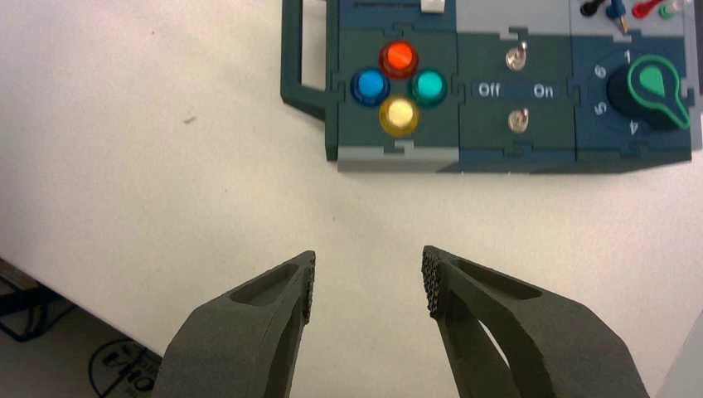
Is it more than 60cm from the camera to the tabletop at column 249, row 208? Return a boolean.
false
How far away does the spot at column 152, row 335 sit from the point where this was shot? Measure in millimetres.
354mm
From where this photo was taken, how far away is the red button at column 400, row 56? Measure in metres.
0.282m
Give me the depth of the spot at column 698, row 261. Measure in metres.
0.374m
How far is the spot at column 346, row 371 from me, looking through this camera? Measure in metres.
0.356m
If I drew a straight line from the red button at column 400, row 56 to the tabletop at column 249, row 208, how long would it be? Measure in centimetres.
20.6cm
